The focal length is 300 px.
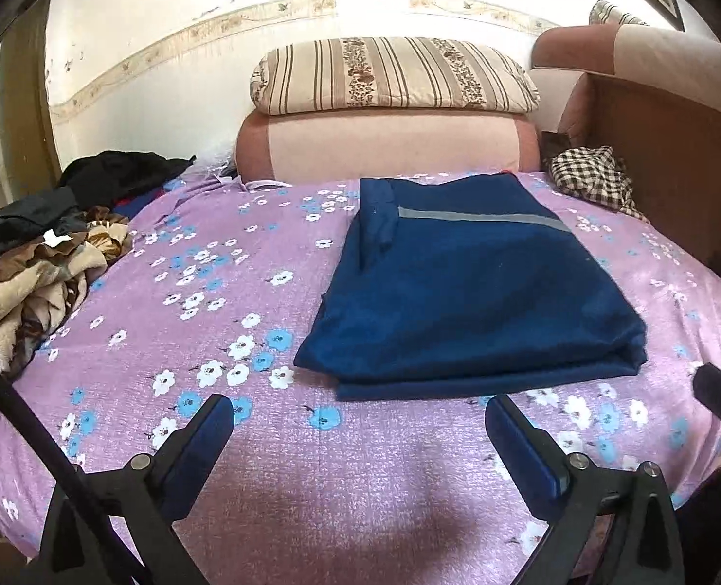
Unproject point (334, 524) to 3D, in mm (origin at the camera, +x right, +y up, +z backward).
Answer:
(-13, -113, -112)

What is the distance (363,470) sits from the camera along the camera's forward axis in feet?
0.458

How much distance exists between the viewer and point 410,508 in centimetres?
11.8

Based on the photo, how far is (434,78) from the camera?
559 millimetres

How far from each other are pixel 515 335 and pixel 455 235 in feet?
0.417

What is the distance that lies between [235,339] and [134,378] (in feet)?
0.332

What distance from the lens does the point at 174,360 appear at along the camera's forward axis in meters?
0.209

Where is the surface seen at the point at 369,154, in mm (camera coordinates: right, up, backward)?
(19, 315, -627)

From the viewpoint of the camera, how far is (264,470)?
13.8 centimetres

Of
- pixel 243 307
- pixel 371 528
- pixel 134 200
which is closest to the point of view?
pixel 371 528

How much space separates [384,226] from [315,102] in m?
0.465

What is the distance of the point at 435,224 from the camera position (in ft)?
0.942

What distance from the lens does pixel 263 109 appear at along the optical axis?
56.6 cm

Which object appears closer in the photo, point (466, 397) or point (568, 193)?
point (466, 397)

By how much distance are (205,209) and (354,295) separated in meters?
0.458

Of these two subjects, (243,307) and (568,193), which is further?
(568,193)

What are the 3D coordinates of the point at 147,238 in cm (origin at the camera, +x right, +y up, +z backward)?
(-39.6, 10.6, -44.7)

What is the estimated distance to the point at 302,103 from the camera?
22.10 inches

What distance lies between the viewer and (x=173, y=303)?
0.279 metres

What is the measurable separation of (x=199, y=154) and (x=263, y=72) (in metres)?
0.373

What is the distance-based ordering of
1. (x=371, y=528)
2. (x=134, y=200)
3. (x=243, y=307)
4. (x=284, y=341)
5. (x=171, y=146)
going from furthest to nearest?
(x=171, y=146) → (x=134, y=200) → (x=243, y=307) → (x=284, y=341) → (x=371, y=528)

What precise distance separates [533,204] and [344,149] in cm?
44.0

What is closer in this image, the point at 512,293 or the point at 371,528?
the point at 371,528
